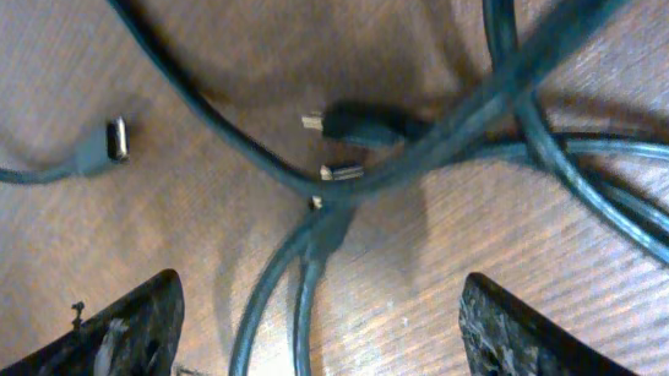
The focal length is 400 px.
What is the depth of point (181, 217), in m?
0.150
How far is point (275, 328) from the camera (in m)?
0.149
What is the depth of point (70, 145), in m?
0.161
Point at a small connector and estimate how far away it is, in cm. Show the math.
Pixel: (101, 151)
Opposite edges: (92, 131), (110, 166)
Size in pixels = √((110 - 92)² + (166 - 131)²) = 39 px
Physical size ≈ 1.5 cm
Depth = focal length · physical size / size in pixels = 400 · 1.5 / 39 = 15.4 cm
